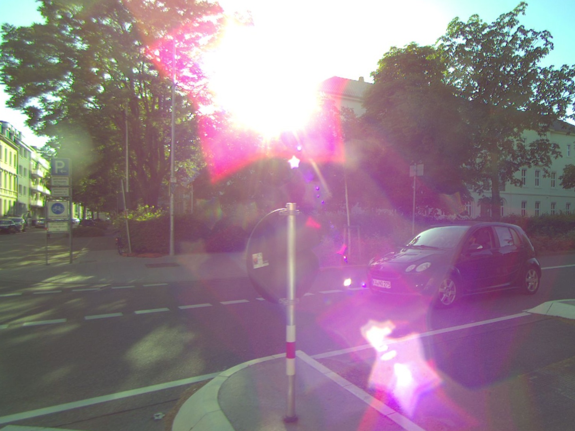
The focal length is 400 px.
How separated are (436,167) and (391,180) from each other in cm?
285

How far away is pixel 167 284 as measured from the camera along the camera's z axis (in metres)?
9.32

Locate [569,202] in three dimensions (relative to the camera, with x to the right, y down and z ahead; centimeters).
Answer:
(3982, -177, 5259)

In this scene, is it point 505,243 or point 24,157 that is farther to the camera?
point 24,157

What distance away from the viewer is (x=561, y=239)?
19388mm

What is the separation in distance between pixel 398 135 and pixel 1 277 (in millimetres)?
21567

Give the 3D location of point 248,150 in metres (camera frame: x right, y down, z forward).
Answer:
(-2.31, -3.81, 24.62)

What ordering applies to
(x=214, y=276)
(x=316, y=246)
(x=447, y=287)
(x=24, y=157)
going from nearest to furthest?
(x=316, y=246) < (x=447, y=287) < (x=214, y=276) < (x=24, y=157)

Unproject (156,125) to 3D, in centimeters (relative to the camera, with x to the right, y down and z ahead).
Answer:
(-599, -400, 1910)

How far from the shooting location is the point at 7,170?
204ft

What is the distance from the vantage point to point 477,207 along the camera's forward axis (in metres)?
46.1

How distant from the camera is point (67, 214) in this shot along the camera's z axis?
14629 mm

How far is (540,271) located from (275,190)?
17621 millimetres

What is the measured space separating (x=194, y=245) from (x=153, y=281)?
267 inches

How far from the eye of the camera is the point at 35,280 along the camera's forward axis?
34.0 feet

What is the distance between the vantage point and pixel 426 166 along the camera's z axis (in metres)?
24.3

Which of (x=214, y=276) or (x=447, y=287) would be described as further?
(x=214, y=276)

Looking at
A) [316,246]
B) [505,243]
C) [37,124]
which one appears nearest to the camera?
[316,246]

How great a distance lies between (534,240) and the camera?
308 inches

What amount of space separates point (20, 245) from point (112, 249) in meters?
8.60

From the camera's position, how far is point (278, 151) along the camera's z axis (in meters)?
22.4

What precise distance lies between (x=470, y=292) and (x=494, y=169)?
15175mm

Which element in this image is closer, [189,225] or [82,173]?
[189,225]
